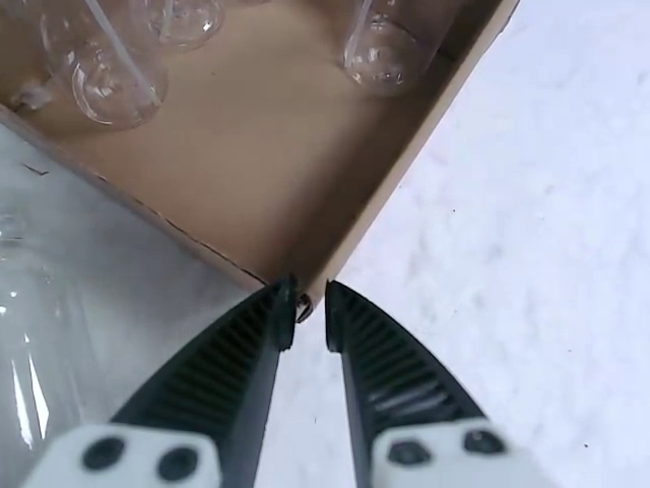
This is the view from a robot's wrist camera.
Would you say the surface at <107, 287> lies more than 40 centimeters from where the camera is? No.
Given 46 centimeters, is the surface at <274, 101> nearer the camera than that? Yes.
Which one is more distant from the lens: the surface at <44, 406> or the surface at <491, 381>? The surface at <491, 381>.
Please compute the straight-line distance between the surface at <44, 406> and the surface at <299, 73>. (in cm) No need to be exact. 18 centimeters.
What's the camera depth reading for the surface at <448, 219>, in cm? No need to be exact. 22 centimeters.
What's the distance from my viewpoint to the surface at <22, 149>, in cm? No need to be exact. 20 centimeters.
